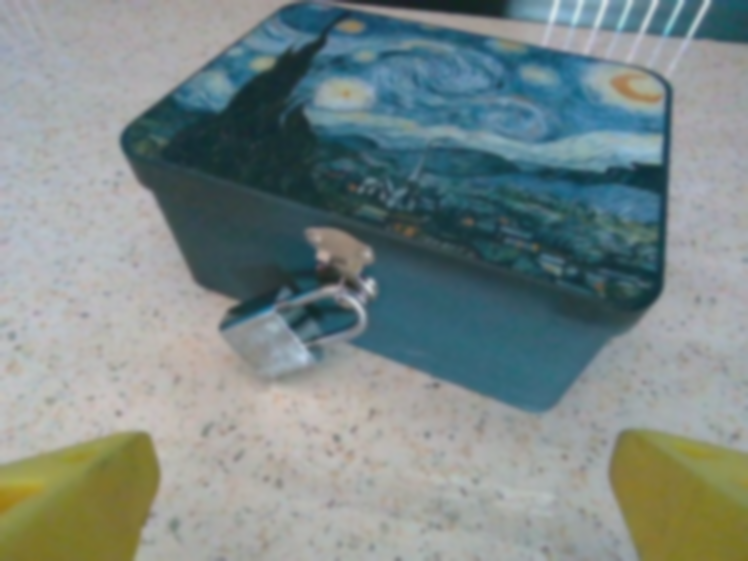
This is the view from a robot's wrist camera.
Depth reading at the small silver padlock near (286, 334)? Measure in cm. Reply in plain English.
About 16.0 cm.
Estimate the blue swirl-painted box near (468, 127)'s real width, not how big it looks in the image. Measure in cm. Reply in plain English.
It's about 16.9 cm across.
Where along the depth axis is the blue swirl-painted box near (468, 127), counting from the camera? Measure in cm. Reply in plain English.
Estimated at 15.6 cm.
